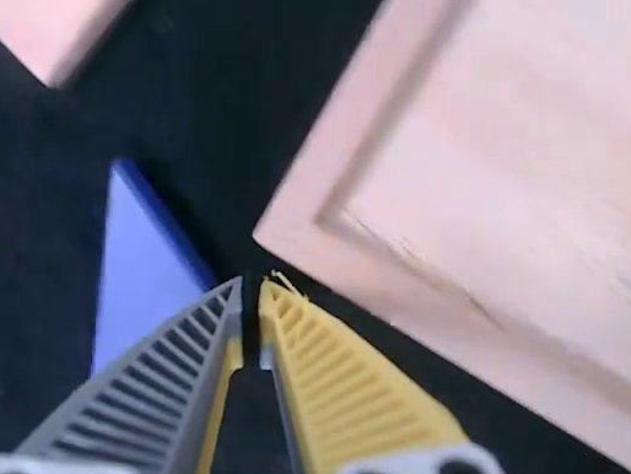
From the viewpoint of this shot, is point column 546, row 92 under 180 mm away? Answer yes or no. yes
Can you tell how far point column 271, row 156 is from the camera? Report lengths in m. ~0.122 m
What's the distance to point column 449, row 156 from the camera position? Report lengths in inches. ~4.5 in
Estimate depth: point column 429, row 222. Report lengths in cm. ~11.8 cm
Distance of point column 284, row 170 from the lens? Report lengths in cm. ~12.2 cm
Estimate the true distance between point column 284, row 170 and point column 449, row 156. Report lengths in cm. ~3.5 cm
